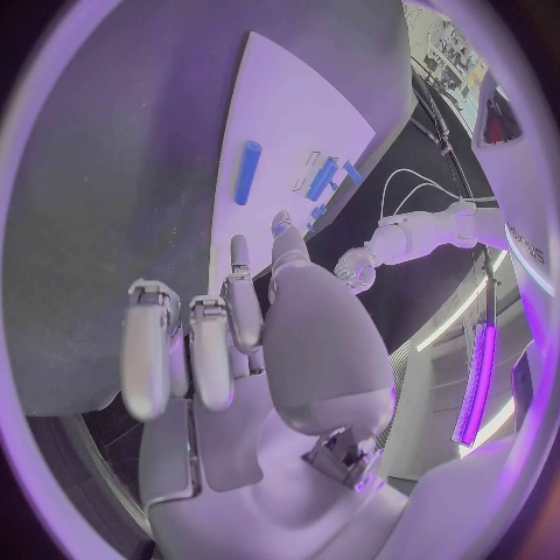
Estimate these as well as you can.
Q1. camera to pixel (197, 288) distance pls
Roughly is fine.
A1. around 9in

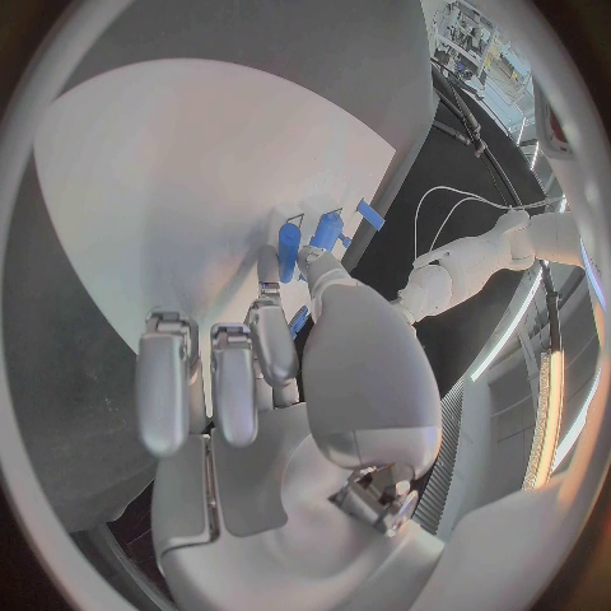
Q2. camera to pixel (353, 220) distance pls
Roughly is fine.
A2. around 10in

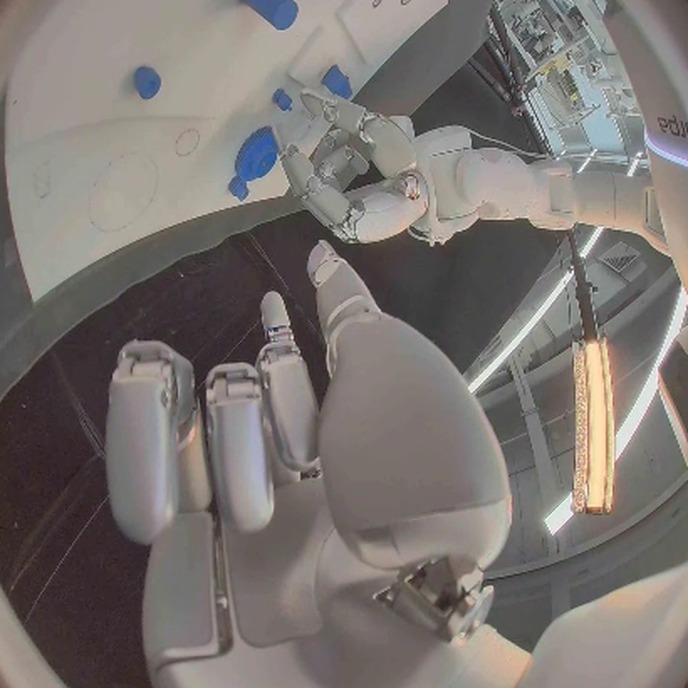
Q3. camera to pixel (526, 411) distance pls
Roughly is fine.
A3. around 75in

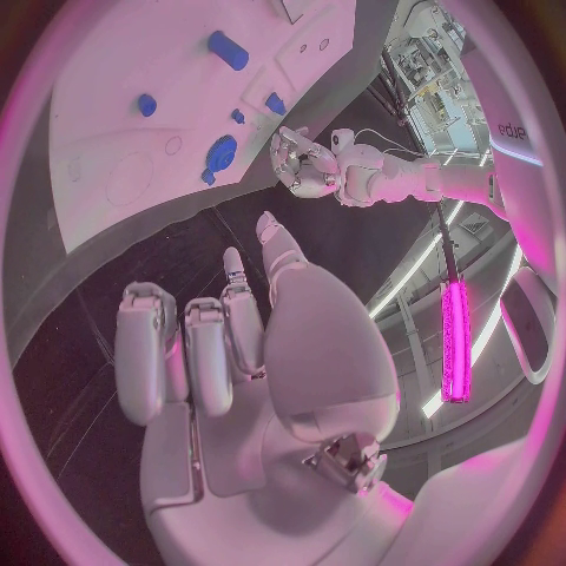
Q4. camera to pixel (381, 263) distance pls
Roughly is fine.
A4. around 38in

